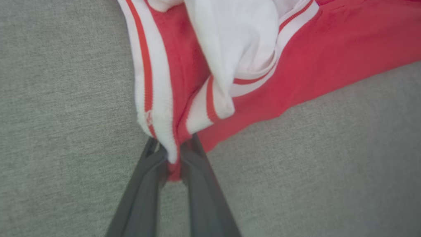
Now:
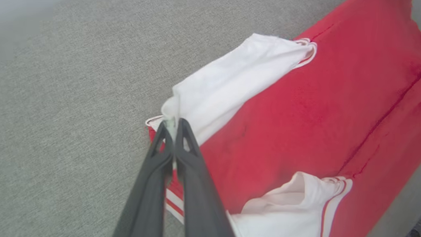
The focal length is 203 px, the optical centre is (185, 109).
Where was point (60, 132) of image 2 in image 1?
out of view
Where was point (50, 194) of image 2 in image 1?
[23, 44]
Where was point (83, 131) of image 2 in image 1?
out of view
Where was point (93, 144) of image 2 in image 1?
[99, 3]
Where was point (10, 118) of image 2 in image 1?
out of view
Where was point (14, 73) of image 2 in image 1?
out of view
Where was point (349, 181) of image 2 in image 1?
moved
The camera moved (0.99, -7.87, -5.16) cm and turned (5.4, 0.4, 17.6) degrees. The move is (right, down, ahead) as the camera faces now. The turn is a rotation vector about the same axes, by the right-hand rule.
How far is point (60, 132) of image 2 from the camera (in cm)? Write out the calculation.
Match in image 1: out of view, so can't triangulate
Depth ~ 21.3 cm
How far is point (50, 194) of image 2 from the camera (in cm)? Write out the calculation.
Match in image 1: (23, 44)
Lens distortion: too large to triangulate
Depth ~ 19.0 cm
